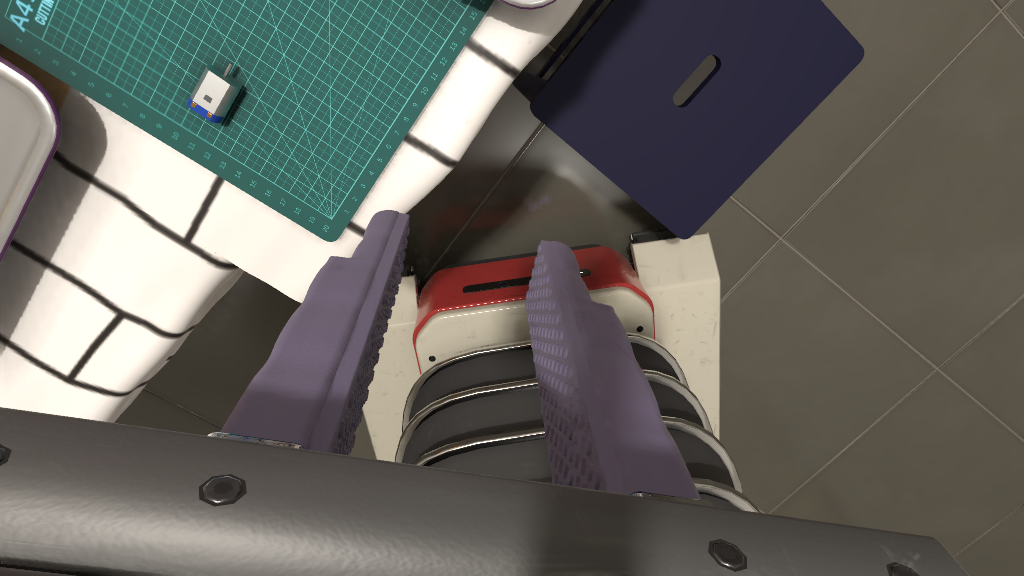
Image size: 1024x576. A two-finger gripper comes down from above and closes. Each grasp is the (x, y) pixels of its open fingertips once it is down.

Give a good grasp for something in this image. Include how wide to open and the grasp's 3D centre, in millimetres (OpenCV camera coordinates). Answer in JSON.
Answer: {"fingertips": [[186, 65], [255, 109]], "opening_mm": 42, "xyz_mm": [-166, -114, 357]}

